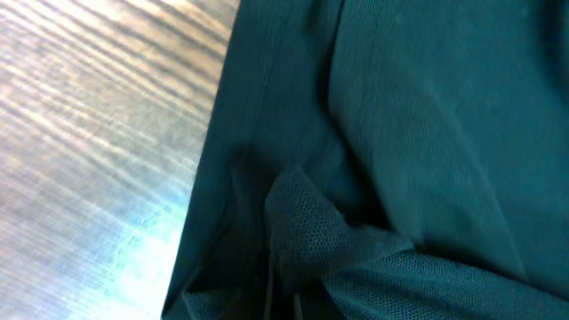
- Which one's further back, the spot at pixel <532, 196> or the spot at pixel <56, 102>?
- the spot at pixel <532, 196>
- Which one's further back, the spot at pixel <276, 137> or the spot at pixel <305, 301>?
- the spot at pixel <276, 137>
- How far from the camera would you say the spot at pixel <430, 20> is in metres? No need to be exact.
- about 0.12 m
